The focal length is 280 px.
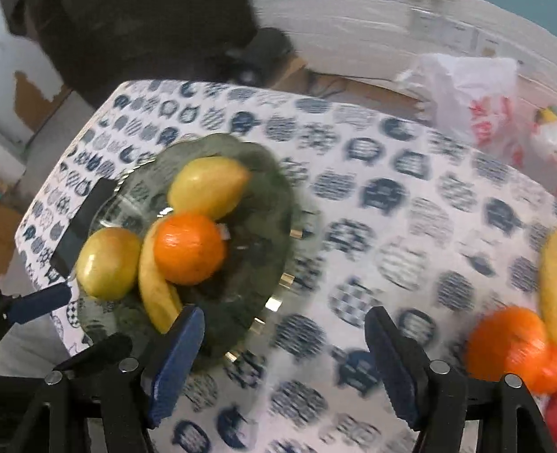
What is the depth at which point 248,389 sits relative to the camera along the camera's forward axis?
187mm

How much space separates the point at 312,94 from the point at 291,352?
0.849m

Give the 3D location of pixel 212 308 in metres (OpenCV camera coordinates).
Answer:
(-0.060, 0.074, 0.239)

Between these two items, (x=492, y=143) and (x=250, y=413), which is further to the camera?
(x=492, y=143)

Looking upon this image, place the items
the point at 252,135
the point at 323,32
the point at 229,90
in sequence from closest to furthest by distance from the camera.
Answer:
the point at 252,135
the point at 229,90
the point at 323,32

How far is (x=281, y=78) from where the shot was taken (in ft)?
2.518

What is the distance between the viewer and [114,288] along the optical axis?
0.227 meters

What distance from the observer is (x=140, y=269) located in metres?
0.242

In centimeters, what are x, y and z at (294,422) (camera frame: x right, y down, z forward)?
(1.1, 14.0, 16.4)

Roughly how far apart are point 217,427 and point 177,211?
7.64 inches

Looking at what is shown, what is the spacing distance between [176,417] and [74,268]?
0.779 ft

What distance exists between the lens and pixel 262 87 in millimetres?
749

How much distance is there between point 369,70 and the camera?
0.724 m

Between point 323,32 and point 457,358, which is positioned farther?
point 323,32

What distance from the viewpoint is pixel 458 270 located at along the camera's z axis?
0.629ft

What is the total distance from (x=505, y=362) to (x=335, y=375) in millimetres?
123

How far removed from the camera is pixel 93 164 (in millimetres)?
397

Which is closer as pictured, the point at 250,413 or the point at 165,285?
the point at 250,413

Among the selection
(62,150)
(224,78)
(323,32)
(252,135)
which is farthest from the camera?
(62,150)

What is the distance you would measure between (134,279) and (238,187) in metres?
0.136

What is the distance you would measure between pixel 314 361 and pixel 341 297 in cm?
5.1

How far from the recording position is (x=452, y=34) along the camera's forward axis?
0.458 m

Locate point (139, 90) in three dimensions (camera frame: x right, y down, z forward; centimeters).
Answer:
(-26.0, -25.7, 43.3)
